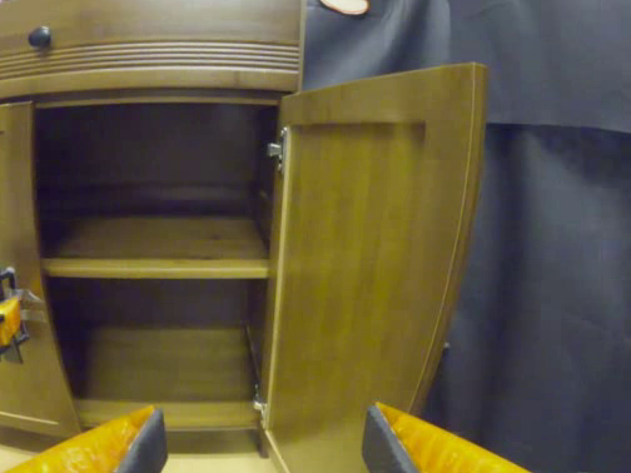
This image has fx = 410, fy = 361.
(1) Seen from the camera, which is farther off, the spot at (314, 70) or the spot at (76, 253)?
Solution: The farther one is the spot at (314, 70).
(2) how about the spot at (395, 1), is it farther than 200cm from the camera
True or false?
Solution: False.
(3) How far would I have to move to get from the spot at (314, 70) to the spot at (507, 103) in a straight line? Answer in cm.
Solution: I'd say 49.3cm.
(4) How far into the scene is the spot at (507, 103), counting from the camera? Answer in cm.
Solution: Estimated at 84.6cm.
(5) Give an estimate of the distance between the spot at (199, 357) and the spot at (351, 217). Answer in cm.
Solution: approx 60.0cm
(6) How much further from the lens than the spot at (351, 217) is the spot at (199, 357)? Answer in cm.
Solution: It's 46.1cm farther away.
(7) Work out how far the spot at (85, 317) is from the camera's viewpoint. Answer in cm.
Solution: Around 77.7cm.
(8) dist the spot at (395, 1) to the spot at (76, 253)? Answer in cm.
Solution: They're about 112.1cm apart.
